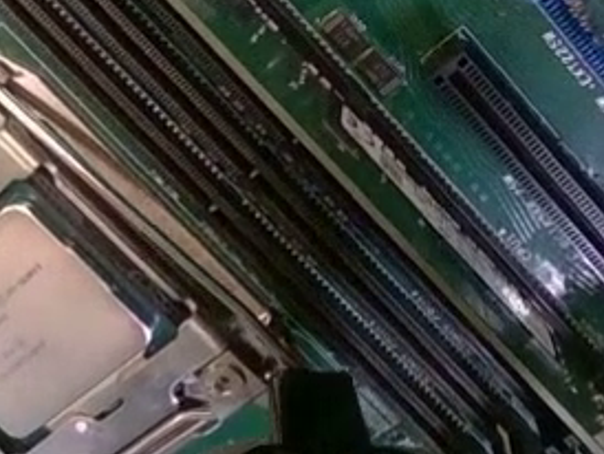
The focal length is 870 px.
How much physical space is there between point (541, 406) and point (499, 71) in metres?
0.07

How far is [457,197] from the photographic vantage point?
15.9 cm

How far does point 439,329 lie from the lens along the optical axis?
168 mm

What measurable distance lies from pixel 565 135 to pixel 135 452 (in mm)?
106

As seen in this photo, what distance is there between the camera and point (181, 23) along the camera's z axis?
5.58 inches

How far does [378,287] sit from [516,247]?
26 millimetres

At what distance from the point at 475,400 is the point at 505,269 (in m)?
0.03

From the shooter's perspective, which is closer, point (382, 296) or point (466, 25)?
point (466, 25)

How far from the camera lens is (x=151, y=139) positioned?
0.506ft

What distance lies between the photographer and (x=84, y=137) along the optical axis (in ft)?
0.51

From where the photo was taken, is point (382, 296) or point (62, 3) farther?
point (382, 296)

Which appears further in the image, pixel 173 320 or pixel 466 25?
pixel 173 320

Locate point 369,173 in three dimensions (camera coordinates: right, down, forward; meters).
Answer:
(0.012, -0.010, 0.155)

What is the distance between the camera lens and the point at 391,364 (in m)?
0.17

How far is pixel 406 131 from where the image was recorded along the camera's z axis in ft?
0.51

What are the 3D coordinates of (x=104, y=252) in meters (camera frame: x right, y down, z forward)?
(-0.037, 0.005, 0.162)

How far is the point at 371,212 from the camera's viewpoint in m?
0.16

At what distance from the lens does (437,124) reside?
153 millimetres

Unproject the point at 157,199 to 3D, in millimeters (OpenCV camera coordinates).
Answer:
(-27, -5, 161)

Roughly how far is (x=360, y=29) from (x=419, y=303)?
0.172 feet
